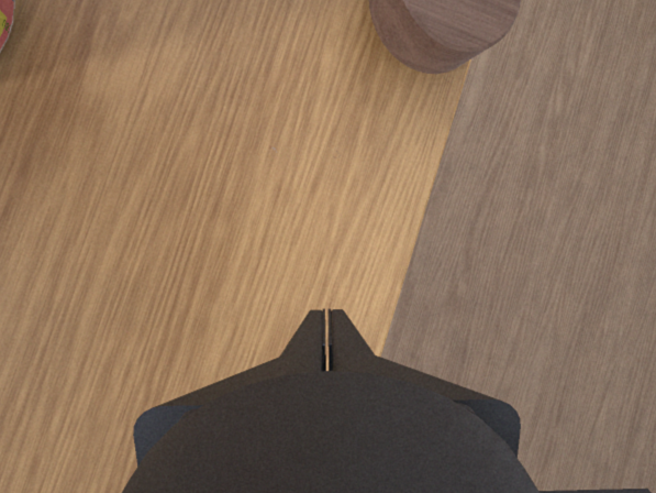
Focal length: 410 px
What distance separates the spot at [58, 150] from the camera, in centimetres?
14.2
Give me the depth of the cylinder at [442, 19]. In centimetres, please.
15.4
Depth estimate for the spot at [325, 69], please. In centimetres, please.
16.9
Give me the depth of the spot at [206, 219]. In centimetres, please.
15.7
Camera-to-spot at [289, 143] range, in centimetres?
16.6
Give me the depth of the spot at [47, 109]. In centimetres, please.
14.0
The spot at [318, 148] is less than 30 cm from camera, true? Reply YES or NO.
YES
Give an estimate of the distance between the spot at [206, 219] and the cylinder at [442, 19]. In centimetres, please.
11.6
